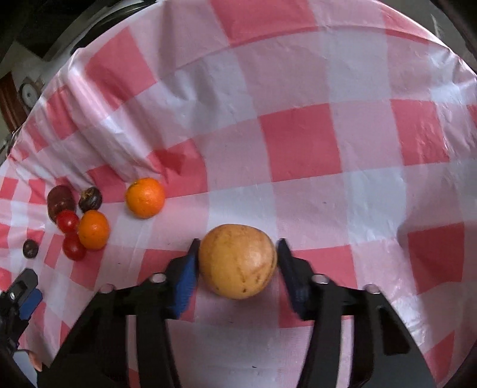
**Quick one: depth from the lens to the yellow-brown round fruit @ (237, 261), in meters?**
0.089

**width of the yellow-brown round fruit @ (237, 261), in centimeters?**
4.6

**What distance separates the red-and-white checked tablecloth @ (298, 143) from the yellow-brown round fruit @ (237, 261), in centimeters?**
9.4

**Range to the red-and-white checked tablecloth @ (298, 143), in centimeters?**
12.9

